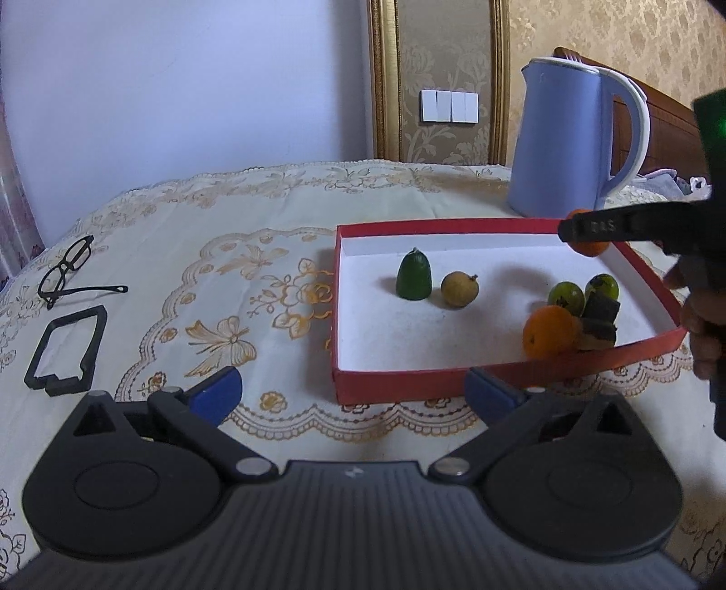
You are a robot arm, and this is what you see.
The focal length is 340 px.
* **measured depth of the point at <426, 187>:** 0.51 metres.
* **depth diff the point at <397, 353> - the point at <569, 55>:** -0.49 metres.
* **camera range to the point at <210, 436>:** 0.07 metres.
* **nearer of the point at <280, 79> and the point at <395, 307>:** The point at <395, 307>.
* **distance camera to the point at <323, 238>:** 0.38 metres.
